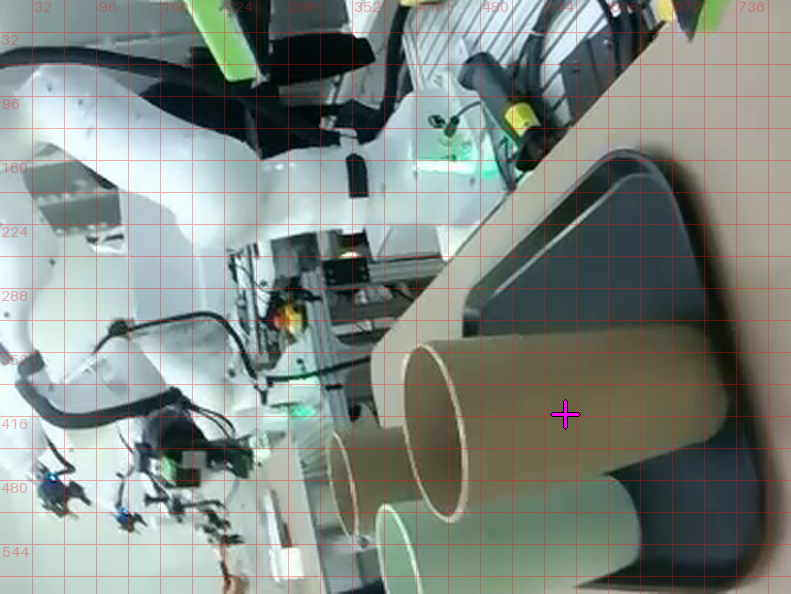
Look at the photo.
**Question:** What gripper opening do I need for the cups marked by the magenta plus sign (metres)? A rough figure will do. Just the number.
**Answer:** 0.07

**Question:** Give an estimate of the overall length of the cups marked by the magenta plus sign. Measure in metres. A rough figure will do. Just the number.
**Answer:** 0.17

